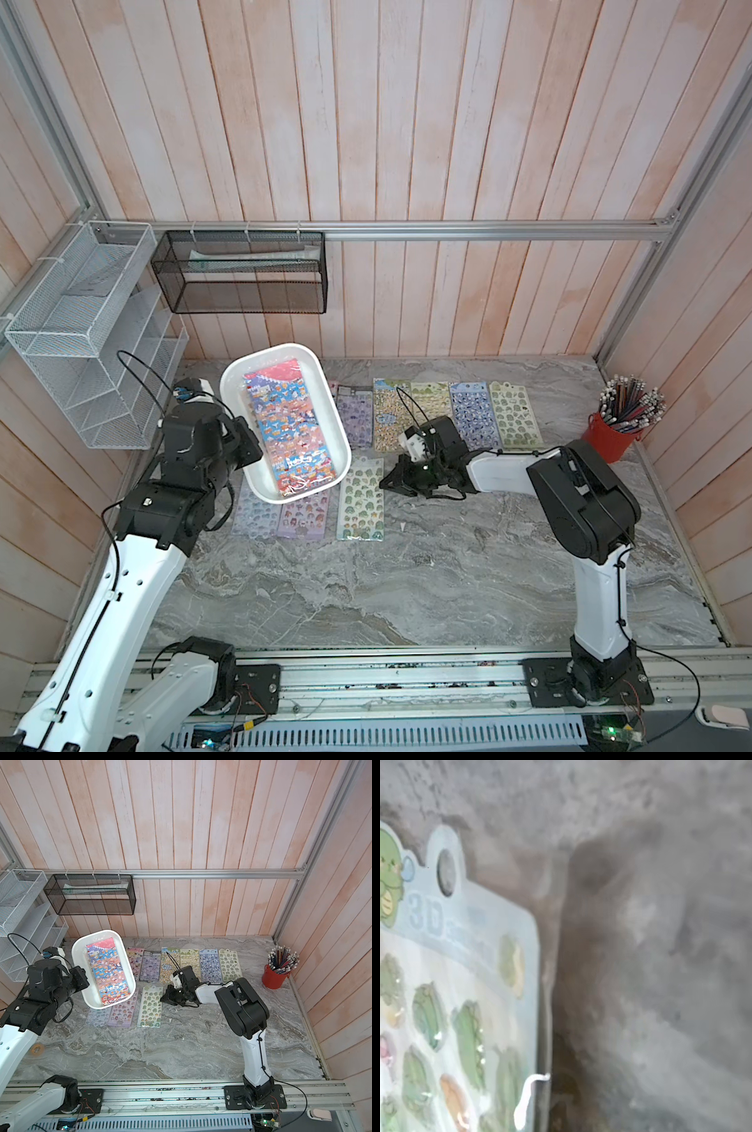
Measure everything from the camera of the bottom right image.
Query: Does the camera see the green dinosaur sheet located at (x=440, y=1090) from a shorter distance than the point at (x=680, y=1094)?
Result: Nope.
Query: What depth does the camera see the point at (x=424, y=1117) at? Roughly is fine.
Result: About 12 centimeters from the camera.
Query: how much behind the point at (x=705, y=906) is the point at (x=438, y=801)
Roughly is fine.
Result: Depth difference is 4 centimeters.
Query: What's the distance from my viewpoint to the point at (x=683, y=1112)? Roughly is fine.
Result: The point at (x=683, y=1112) sits about 7 centimeters away.
